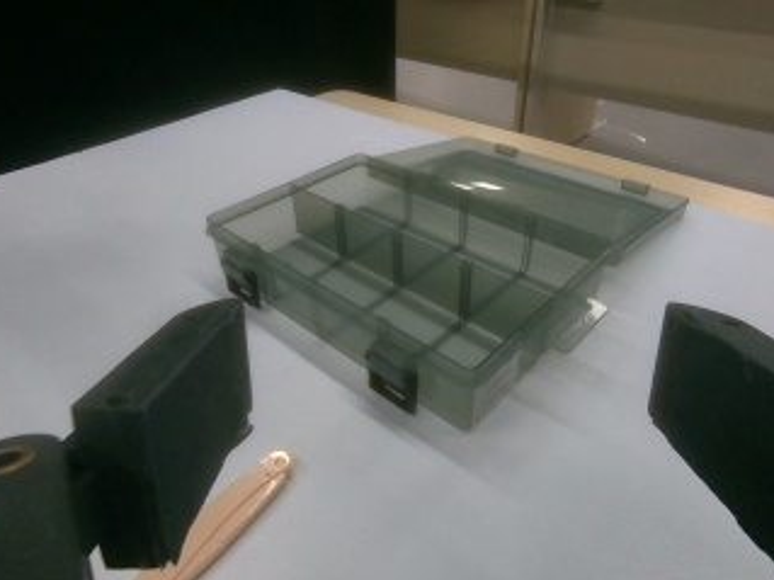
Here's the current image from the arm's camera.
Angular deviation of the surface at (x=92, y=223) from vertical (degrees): 90
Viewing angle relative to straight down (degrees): 54
